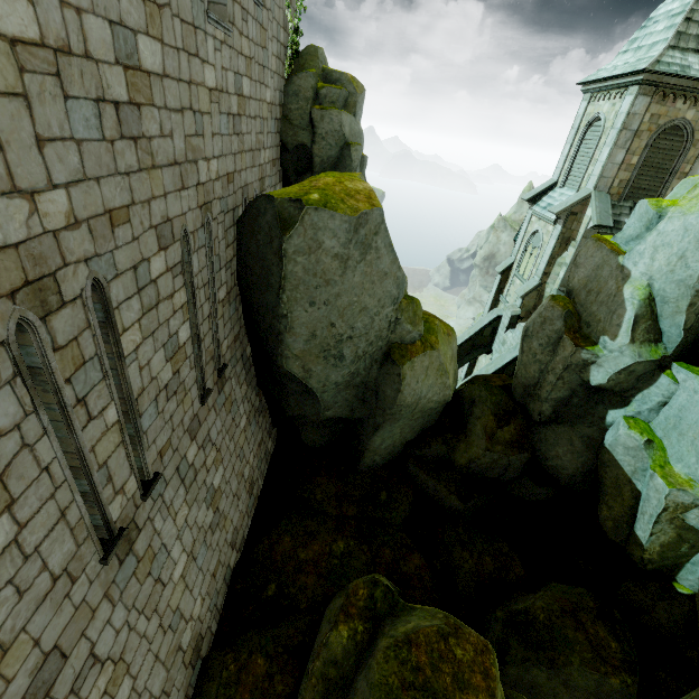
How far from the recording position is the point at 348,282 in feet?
25.2

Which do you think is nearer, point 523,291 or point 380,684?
point 380,684

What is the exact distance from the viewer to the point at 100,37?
356 cm

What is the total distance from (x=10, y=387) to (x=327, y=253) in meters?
5.20

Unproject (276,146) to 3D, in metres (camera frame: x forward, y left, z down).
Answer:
(10.81, 2.21, -6.15)

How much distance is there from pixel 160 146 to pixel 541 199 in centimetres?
2330

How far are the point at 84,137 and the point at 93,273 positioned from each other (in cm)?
134

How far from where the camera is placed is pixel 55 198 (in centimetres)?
332

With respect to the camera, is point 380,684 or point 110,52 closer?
point 110,52

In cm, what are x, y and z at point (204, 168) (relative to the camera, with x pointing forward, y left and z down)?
(626, 253, -316)

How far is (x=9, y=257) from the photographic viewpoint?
2.96 metres

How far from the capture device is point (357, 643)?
253 inches

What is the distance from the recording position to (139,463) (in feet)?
18.4

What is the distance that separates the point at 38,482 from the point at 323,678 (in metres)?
5.94

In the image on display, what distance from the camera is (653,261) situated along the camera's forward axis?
7.96 meters

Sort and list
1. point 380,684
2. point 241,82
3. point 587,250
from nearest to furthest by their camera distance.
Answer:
1. point 380,684
2. point 241,82
3. point 587,250

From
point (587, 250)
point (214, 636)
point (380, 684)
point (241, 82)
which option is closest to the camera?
point (380, 684)

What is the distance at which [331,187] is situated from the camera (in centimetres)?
716

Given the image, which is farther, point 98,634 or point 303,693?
point 303,693

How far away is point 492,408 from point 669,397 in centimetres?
418

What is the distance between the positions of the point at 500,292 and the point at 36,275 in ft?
86.3

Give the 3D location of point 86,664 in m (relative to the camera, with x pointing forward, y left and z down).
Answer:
(4.60, 3.33, 3.99)

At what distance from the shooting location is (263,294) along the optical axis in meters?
7.88
